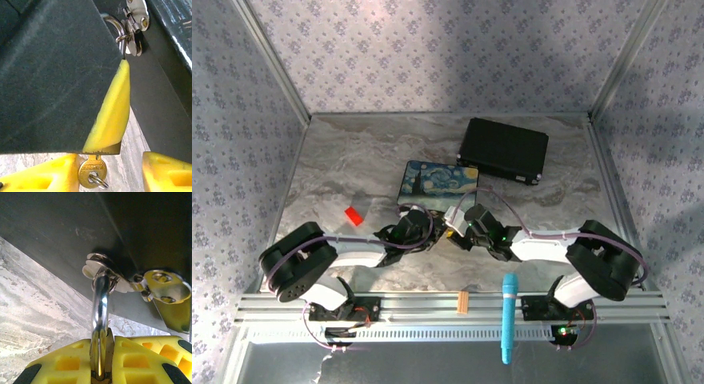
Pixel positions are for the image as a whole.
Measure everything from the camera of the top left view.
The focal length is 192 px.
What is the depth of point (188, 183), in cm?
7.3
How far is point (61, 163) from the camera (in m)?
0.079
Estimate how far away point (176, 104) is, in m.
0.101
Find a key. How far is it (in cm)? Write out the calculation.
Position in the image: (92, 171)
Endpoints: (78, 173), (107, 171)
Size in pixels = sqrt((107 - 78)**2 + (173 - 171)**2) = 29 px
Actual size ~ 1.4 cm
Depth = focal length * actual size / size in pixels = 192 * 1.4 / 29 = 9.3 cm
